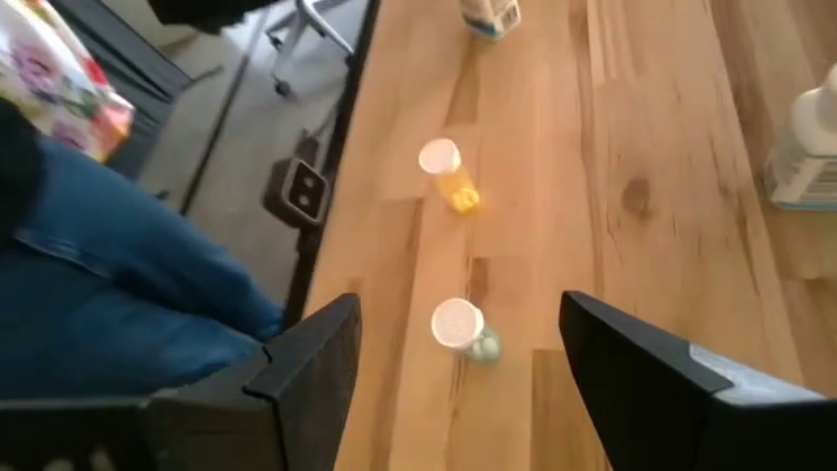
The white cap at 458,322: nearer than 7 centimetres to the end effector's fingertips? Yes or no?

No

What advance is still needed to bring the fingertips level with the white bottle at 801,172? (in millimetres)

About 116 millimetres

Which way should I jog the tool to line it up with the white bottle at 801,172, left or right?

Right

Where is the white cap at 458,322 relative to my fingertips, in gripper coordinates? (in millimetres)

Right: 6 millimetres, down: 64 millimetres, forward: 96 millimetres

